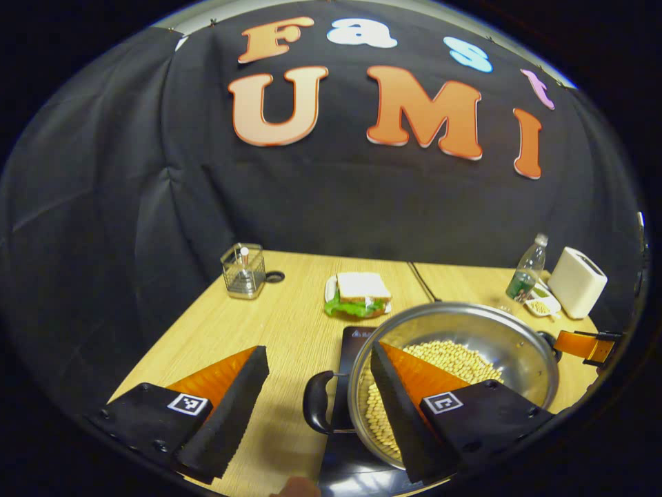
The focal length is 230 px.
In terms of distance from the camera, does the spot at column 444, row 112 exceed the spot at column 141, row 208? Answer yes or no. no
The spot at column 392, row 164 and the spot at column 441, row 178: distance? Answer in millimetres. Reply in plain English. Roughly 150 mm in a straight line.
depth of the spot at column 432, row 258
Answer in millimetres. Reply in plain English. It's about 670 mm away.
Based on this photo, what's the distance between the spot at column 444, row 112 and the spot at column 432, row 258? Answer in millimetres. Reply in plain English. About 506 mm, straight-line.
Identify whichever of the spot at column 392, row 164 and the spot at column 479, row 329 lies farther from the camera. Reply in plain English. The spot at column 392, row 164, I'd say.
Find the distance between the spot at column 129, row 284 and the camera. Answer in millimetres. Reply in plain English. Somewhere near 531 mm.
Could you estimate how far the spot at column 441, row 178 is from the camera? Answer in millimetres. Reply in plain English. Approximately 536 mm.
